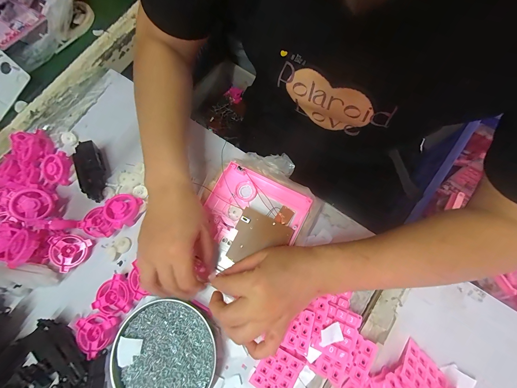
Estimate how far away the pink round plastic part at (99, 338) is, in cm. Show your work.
Edges: (94, 313), (94, 357)
Real span ≈ 6.2 cm
Span in the image = 357 − 313 = 44 px
Focal length ≈ 230 px
Depth = focal length × real span / span in the image = 230 × 6.2 / 44 = 32.4 cm
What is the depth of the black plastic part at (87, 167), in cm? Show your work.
Edges: (83, 141), (99, 202)
Real span ≈ 10.2 cm
Span in the image = √((99 − 83)² + (202 − 141)²) = 63 px
Depth = focal length × real span / span in the image = 230 × 10.2 / 63 = 37.2 cm
